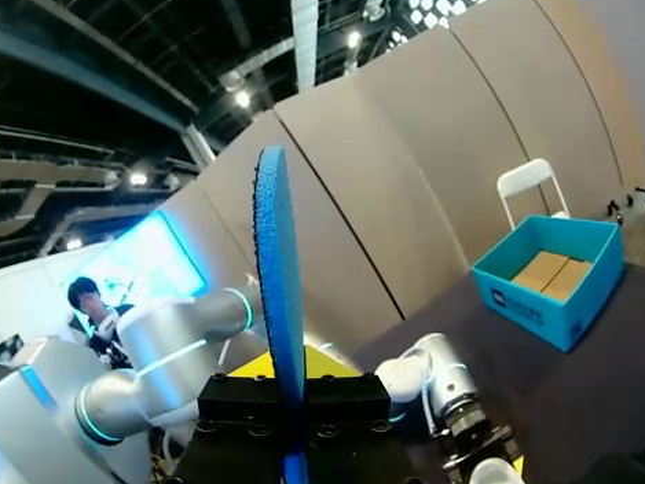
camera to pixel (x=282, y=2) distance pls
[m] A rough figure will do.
3.7

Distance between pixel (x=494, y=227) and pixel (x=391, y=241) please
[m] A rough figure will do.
0.8

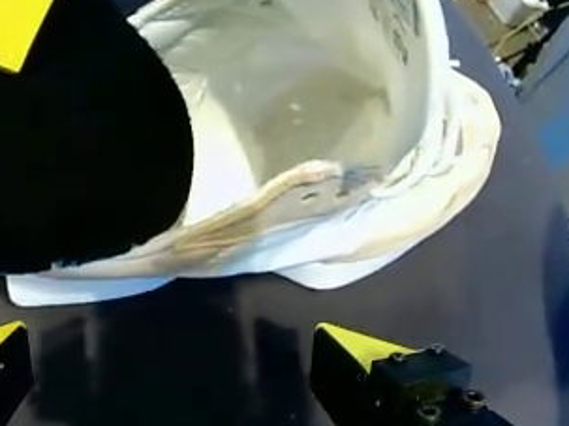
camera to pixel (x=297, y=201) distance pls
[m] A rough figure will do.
0.1

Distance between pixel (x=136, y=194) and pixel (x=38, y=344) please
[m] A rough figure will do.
0.1

